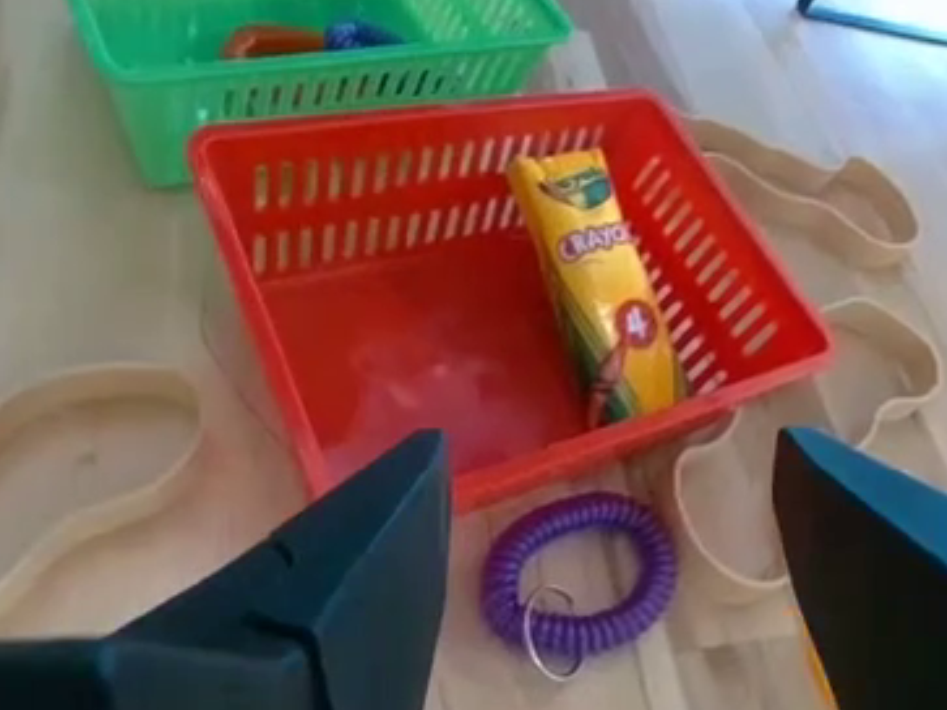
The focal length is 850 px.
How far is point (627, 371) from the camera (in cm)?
25.2
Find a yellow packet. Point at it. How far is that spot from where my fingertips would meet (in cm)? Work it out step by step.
Where the fingertips would meet: at (632, 455), depth ≈ 10.9 cm
Yellow packet: at (598, 296), depth ≈ 25.5 cm
Ahead = object depth - fingertip depth = 25.5 - 10.9 = 14.6 cm
Right of the fingertips ≈ 0.4 cm
Down from the fingertips ≈ -2.3 cm
Total distance = sqrt(ahead^2 + right^2 + down^2) = sqrt(14.6^2 + 0.4^2 + (-2.3)^2) = 14.8 cm
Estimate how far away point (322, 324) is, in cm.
25.5
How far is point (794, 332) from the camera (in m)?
0.248
